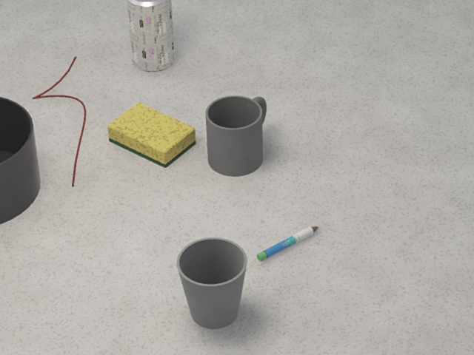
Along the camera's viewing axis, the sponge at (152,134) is 1.71 m out.
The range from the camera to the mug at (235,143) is 1.65 m.
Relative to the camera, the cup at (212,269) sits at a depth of 1.49 m.
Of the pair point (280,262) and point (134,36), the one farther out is point (134,36).
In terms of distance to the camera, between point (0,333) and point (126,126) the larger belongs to point (126,126).
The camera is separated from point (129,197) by 1.66 m.
